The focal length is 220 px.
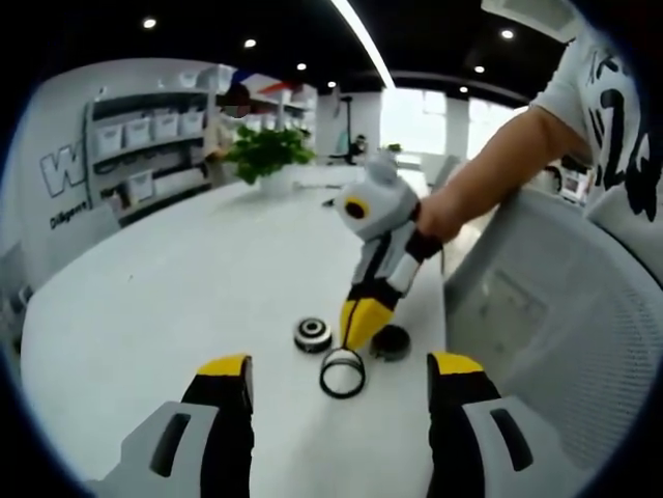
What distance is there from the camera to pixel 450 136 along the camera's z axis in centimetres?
400.2

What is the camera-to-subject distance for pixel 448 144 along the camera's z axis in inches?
160.83

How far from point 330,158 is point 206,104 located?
5.488 feet

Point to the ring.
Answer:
[342,374]

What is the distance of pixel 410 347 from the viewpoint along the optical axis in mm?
226

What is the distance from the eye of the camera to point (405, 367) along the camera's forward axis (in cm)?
20.2

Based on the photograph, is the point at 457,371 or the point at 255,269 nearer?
the point at 457,371

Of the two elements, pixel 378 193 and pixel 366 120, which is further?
pixel 366 120

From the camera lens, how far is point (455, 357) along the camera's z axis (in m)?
0.088

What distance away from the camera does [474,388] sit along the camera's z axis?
0.063 m

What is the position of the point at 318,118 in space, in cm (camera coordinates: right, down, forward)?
(-42.1, -305.4, 426.0)

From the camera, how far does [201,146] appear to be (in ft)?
6.937

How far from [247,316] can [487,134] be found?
18.688 ft

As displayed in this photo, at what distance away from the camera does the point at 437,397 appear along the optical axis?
0.066 m

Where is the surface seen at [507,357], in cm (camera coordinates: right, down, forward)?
(19.4, 11.6, 17.6)

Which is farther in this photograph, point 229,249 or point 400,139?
point 400,139

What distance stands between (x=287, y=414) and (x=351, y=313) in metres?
0.114

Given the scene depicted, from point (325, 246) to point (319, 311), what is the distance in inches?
7.48
